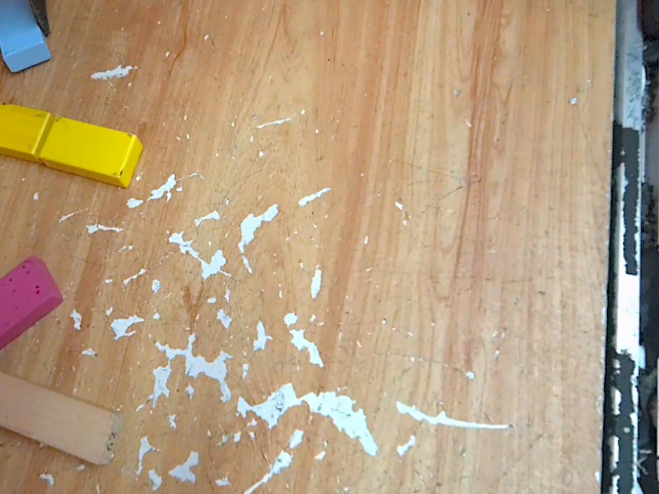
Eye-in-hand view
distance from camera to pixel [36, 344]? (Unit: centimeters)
28 centimeters
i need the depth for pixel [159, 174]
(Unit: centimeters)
31 centimeters
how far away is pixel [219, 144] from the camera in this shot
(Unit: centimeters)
32 centimeters
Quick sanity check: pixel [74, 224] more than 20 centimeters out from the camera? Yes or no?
yes
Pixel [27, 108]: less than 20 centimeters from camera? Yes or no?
no
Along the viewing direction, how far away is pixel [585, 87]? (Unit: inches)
13 inches
